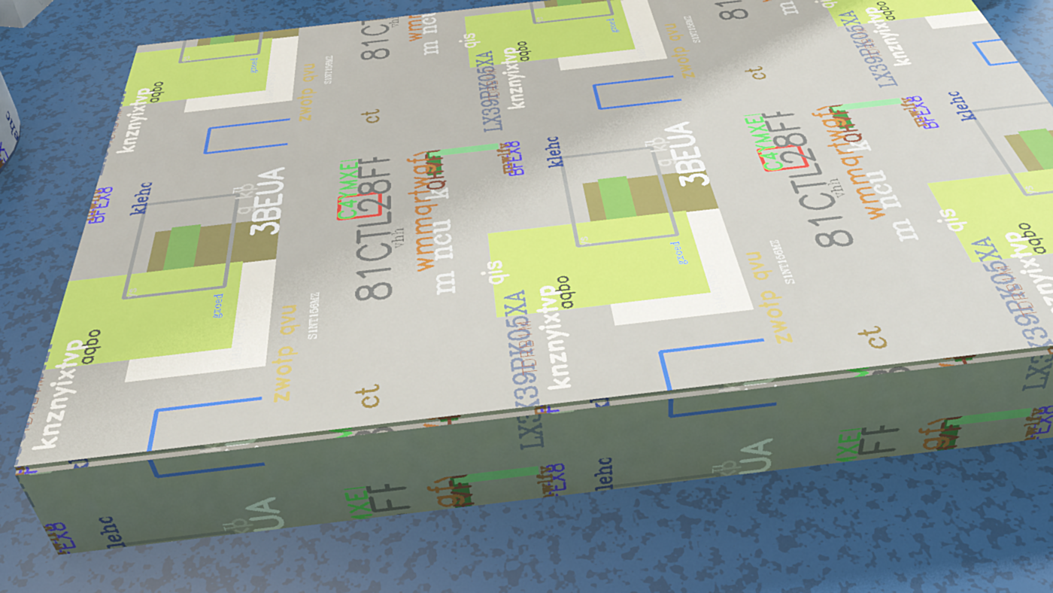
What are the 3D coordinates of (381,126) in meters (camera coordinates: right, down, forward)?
(-0.031, -0.037, 0.264)

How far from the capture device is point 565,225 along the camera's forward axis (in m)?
0.234

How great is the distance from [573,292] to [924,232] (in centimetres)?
6.6

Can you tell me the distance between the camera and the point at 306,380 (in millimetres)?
208

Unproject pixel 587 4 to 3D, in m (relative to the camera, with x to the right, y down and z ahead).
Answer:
(0.015, -0.071, 0.298)

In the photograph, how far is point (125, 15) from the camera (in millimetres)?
360

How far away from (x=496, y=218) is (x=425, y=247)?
0.61 inches

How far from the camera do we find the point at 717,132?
25.4cm

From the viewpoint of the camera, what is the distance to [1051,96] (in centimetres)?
29.4

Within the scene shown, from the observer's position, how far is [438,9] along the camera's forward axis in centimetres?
34.8

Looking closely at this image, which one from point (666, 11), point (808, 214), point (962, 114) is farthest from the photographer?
point (666, 11)

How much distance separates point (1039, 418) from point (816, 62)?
0.319 ft

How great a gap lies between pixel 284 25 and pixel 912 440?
21.8 cm

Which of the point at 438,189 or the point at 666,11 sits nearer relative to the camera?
the point at 438,189

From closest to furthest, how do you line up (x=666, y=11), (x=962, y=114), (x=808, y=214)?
(x=808, y=214) < (x=962, y=114) < (x=666, y=11)

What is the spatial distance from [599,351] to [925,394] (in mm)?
55

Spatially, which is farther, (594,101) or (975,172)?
(594,101)

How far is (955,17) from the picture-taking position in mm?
281

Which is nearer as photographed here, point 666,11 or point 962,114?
point 962,114

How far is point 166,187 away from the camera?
0.831 ft

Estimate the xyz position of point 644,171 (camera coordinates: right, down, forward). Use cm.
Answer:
(2.4, -2.5, 24.5)

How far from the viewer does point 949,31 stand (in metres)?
0.277

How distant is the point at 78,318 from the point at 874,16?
0.187 meters
